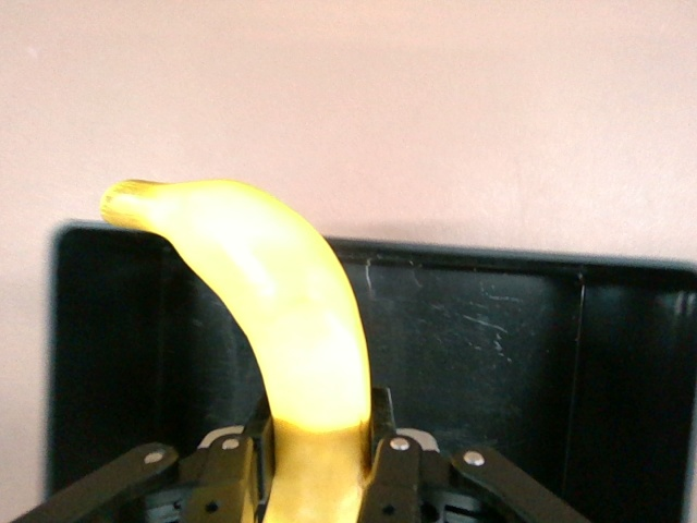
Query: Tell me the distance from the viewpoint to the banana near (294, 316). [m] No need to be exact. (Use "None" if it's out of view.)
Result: 0.12 metres
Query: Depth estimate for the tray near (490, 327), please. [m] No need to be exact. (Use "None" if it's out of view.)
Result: 0.30 metres
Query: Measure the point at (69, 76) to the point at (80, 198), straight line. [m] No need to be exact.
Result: 0.09 metres
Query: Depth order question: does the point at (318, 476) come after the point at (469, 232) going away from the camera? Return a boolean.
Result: false
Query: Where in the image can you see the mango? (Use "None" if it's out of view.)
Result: None
